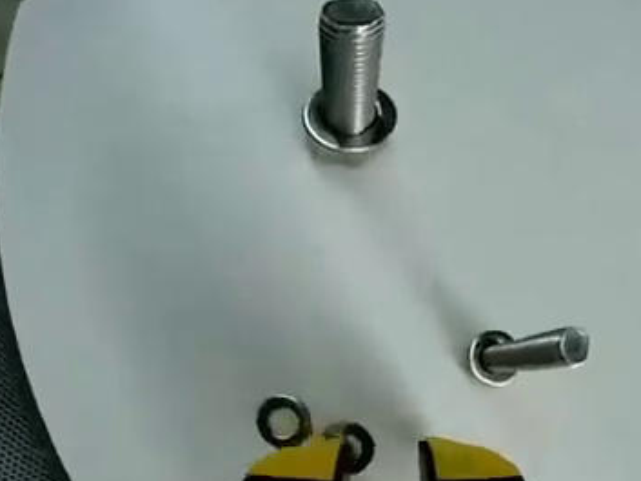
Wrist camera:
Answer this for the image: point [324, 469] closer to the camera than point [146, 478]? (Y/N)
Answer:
Y
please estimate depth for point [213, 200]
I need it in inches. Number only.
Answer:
6.2
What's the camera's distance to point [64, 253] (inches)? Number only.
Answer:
6.1
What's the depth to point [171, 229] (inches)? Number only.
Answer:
6.0
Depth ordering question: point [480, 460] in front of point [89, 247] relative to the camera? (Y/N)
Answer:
Y
